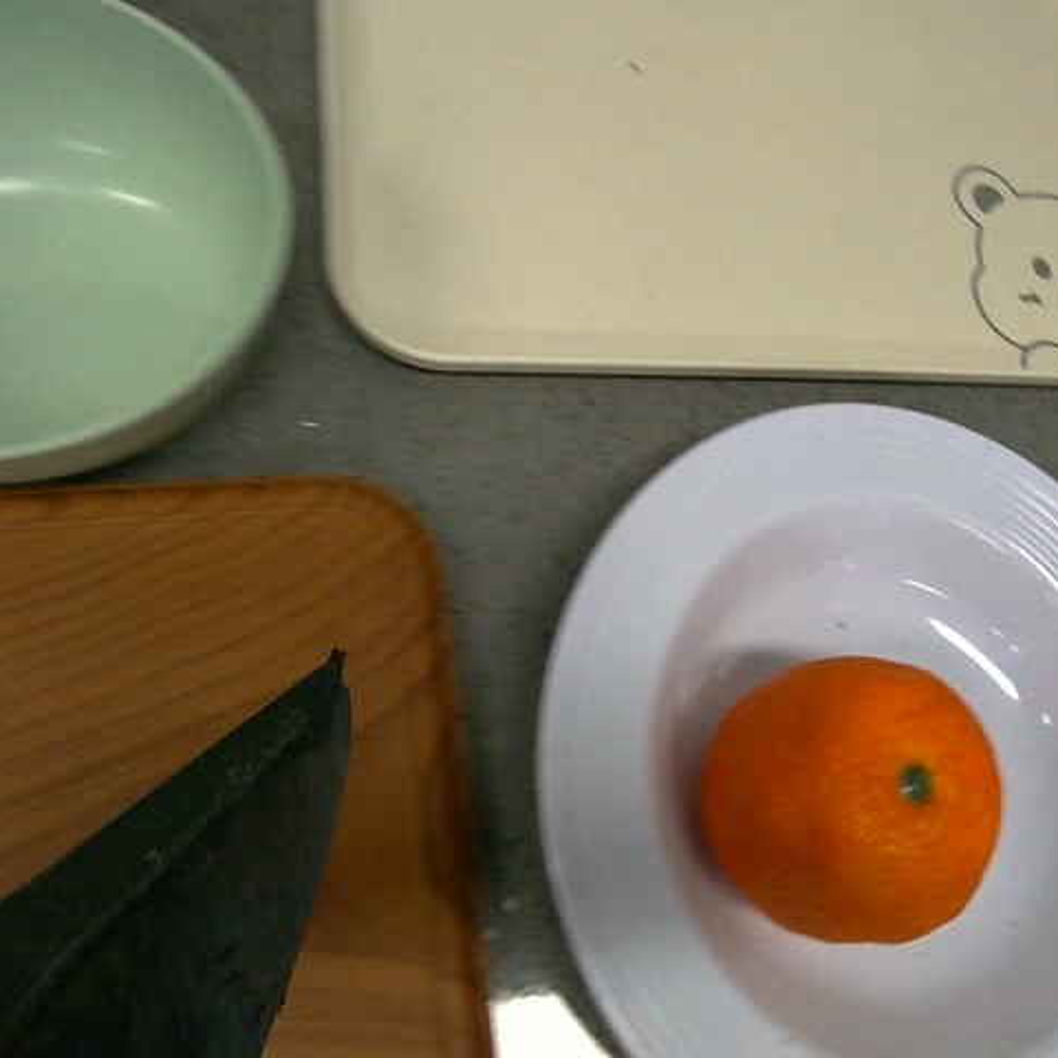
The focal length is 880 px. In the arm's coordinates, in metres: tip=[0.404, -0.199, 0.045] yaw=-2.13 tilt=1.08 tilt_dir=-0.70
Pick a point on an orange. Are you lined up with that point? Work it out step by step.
Orange: at (847, 783)
Going straight down, the gripper lands at: (499, 900)
Offset right in the image ≈ 0.066 m
Offset up in the image ≈ 0.019 m
Image right, in the arm's axes = (cos(yaw), sin(yaw)) = (cos(-2.13), sin(-2.13)) = (-0.531, -0.848)
Image up, in the arm's axes = (-sin(yaw), cos(yaw)) = (0.848, -0.531)
Move = offset right × image right + offset up × image up = 0.066 × (-0.531, -0.848) + 0.019 × (0.848, -0.531) = (-0.019, -0.066) m
Target = tip + move = (0.404, -0.199) + (-0.019, -0.066) = (0.385, -0.265) m
Distance to move = √((-0.019)² + (-0.066)²) = 0.069 m
Lined up (within 0.02 m)? 0.069 ≥ 0.02, so no
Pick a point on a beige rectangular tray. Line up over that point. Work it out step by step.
Beige rectangular tray: at (618, 186)
Going straight down, the gripper lands at: (499, 900)
Offset right in the image ≈ 0.017 m
Offset up in the image ≈ 0.246 m
Image right, in the arm's axes = (cos(yaw), sin(yaw)) = (cos(-2.13), sin(-2.13)) = (-0.531, -0.848)
Image up, in the arm's axes = (-sin(yaw), cos(yaw)) = (0.848, -0.531)
Move = offset right × image right + offset up × image up = 0.017 × (-0.531, -0.848) + 0.246 × (0.848, -0.531) = (0.200, -0.145) m
Target = tip + move = (0.404, -0.199) + (0.200, -0.145) = (0.604, -0.344) m
Distance to move = √(0.200² + (-0.145)²) = 0.247 m
Lined up to begin with (within 0.02 m)? 0.247 ≥ 0.02, so no
